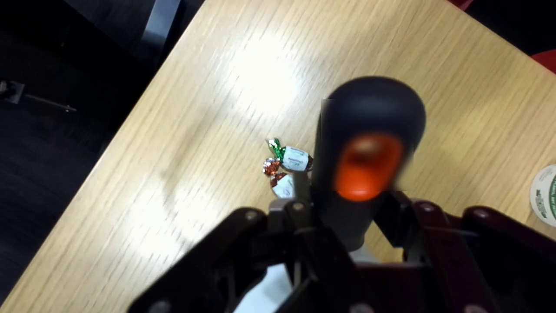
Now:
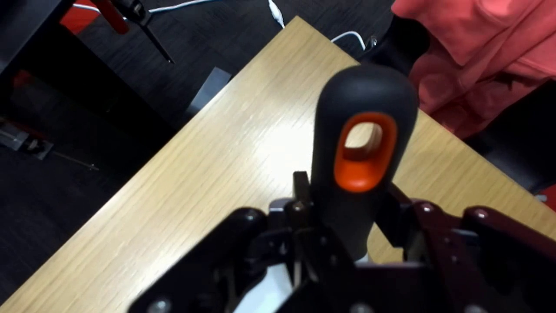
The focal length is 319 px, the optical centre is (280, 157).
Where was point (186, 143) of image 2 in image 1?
[188, 57]
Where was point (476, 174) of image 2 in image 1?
[484, 49]
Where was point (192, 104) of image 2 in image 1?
[147, 30]
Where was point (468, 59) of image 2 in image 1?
out of view
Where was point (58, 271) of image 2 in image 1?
[88, 210]
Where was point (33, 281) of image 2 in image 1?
[65, 224]
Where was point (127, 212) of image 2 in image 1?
[144, 140]
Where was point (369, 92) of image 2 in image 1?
moved
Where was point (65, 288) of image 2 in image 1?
[101, 224]
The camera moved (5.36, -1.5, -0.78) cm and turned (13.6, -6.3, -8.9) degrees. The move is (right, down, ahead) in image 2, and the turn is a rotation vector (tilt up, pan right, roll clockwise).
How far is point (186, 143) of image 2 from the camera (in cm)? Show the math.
Same point in image 1: (188, 57)
Lens distortion: small
With the camera's turn undone = (188, 57) rotated by (-13.6, 6.3, 8.9) degrees = (238, 128)
Parallax in x = 238 - 186 = 52 px
Pixels from centre = 238 - 280 = -42 px
Depth = (focal length * move right - pixels from centre * move ahead) / parallax = (319 * 5.36 - (-42) * (-0.78)) / 52 = (1709.84 - 32.76) / 52 = 1677.08 / 52 = 32.3 cm
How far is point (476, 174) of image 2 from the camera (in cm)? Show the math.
Same point in image 1: (484, 49)
Lens distortion: small
With the camera's turn undone = (484, 49) rotated by (-13.6, 6.3, 8.9) degrees = (537, 159)
Parallax in x = 537 - 476 = 61 px
Pixels from centre = 537 - 280 = 257 px
Depth = (focal length * move right - pixels from centre * move ahead) / parallax = (319 * 5.36 - 257 * (-0.78)) / 61 = (1709.84 - (-200.46)) / 61 = 1910.3 / 61 = 31.3 cm
